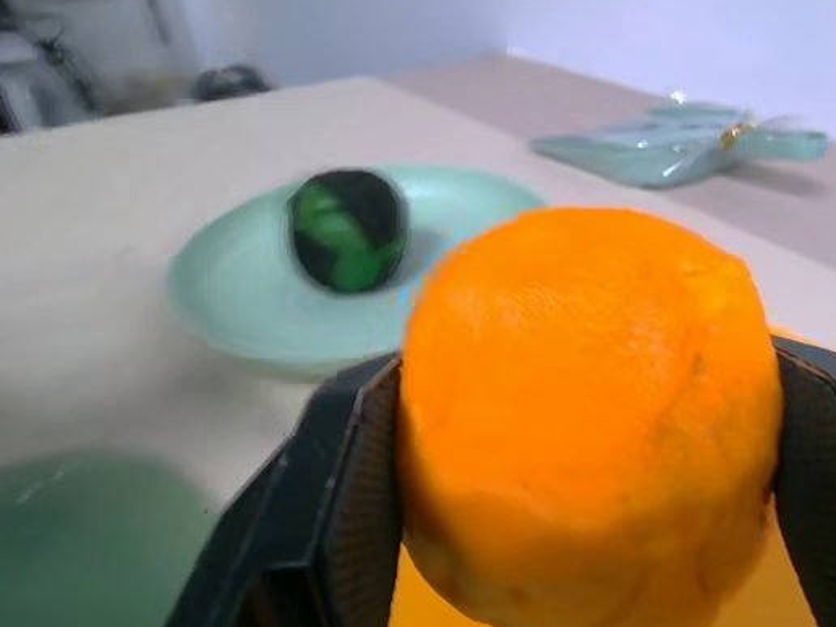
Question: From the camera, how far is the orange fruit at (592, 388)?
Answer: approx. 7.5cm

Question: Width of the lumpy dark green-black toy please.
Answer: approx. 5.6cm

